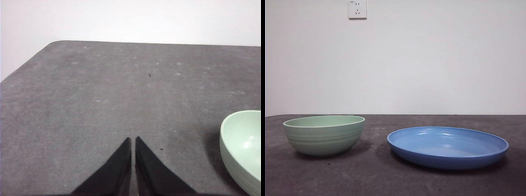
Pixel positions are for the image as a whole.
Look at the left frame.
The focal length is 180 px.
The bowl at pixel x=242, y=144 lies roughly 22.1 cm from the fingertips.
